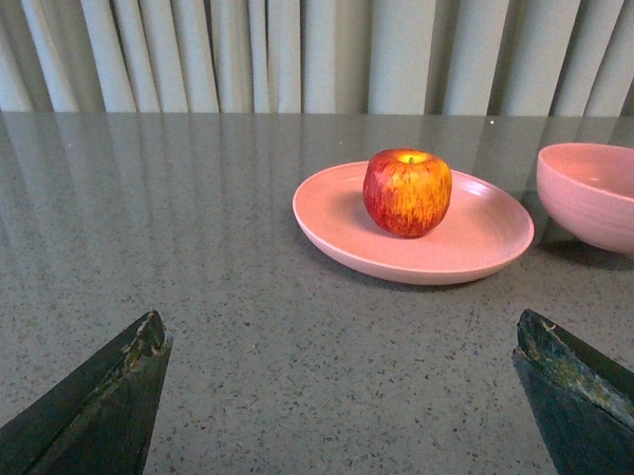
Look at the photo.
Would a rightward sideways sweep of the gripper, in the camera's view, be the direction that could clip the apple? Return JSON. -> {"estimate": "yes"}
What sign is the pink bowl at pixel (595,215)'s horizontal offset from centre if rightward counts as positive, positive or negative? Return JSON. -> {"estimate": "positive"}
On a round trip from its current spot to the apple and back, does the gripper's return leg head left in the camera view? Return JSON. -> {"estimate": "yes"}
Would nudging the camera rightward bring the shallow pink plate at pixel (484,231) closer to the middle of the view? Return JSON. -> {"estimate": "yes"}
